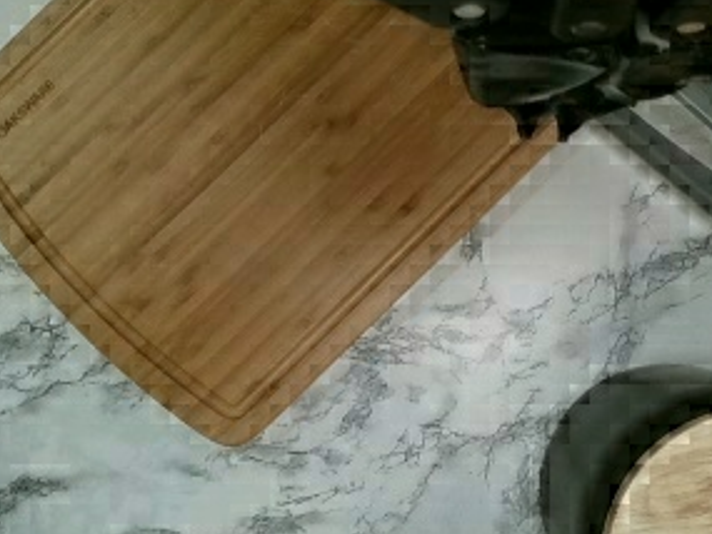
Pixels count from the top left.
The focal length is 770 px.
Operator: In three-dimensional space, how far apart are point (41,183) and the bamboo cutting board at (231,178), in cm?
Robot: 12.4
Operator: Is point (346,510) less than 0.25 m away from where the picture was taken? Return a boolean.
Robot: false
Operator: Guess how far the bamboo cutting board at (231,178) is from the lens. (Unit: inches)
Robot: 19.7
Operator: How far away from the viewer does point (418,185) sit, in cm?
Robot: 48.7
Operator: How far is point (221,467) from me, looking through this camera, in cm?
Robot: 50.7
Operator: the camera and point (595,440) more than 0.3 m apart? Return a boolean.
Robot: true
